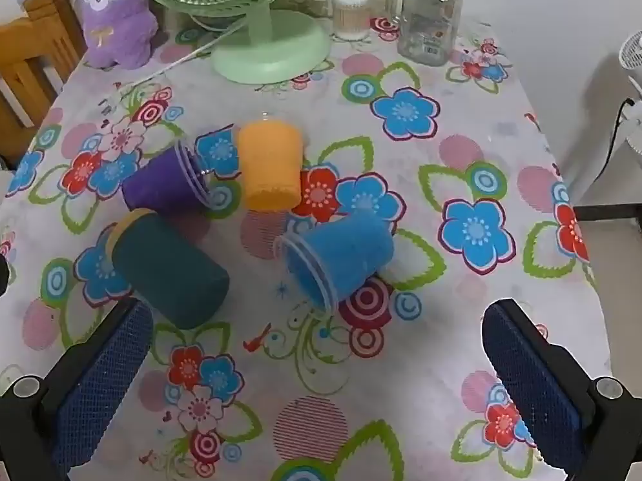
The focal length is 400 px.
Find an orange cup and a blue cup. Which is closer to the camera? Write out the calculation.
Orange cup: pixel (267, 144), depth ≈ 36.7 cm
Blue cup: pixel (332, 258), depth ≈ 29.2 cm
Depths: 29.2 < 36.7
Closer to the camera: blue cup
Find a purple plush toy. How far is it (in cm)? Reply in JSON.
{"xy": [120, 28], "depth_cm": 51.2}
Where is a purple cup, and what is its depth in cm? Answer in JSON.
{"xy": [170, 185], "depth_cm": 35.5}
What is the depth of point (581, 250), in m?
0.347
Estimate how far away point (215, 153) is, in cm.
44.8
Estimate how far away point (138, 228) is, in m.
0.325
